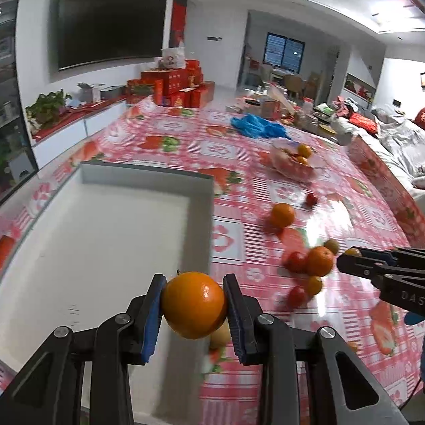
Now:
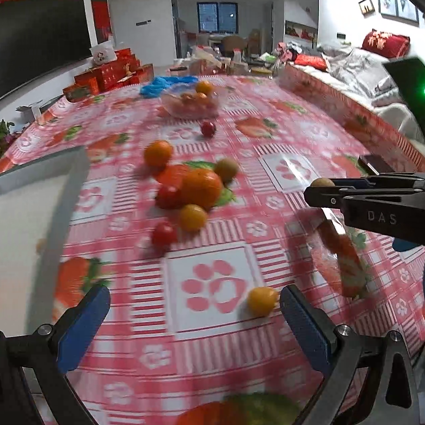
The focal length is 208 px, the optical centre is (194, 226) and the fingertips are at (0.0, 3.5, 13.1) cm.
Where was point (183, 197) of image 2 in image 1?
[310, 268]
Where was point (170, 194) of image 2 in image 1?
[301, 262]
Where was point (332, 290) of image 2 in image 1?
[377, 348]
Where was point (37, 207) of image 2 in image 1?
[155, 223]
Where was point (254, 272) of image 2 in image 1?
[342, 331]
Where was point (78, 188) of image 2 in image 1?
[209, 222]
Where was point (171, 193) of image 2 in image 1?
[302, 261]
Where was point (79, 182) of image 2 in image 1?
[210, 216]
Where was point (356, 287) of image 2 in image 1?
[388, 348]
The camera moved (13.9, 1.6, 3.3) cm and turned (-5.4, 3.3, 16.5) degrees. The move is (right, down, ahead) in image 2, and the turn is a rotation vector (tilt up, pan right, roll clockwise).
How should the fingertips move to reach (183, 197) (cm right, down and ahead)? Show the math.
Same point in image 1: (310, 268)
Lens distortion: too large to triangulate
Estimated depth ≈ 19.4 cm
Right of the camera = (x − centre x) × depth / focal length = (183 − 194) × 19.4 / 208 = -1.0 cm
Down from the camera = (y − centre y) × depth / focal length = (197 − 226) × 19.4 / 208 = -2.7 cm
Offset = (right, down, depth) − fingertips = (-1.0, -2.7, 19.4) − (0.0, 3.5, 13.1) = (-1.0, -6.2, 6.3) cm
If I closed now, would that point be between the fingertips? no
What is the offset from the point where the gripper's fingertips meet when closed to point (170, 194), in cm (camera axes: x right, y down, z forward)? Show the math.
Same point in image 1: (301, 262)
Lens distortion: too large to triangulate
Estimated depth ≈ 19.4 cm
Right of the camera = (x − centre x) × depth / focal length = (170 − 194) × 19.4 / 208 = -2.2 cm
Down from the camera = (y − centre y) × depth / focal length = (194 − 226) × 19.4 / 208 = -3.0 cm
Offset = (right, down, depth) − fingertips = (-2.2, -3.0, 19.4) − (0.0, 3.5, 13.1) = (-2.2, -6.5, 6.3) cm
If I closed now, would that point be between the fingertips? no
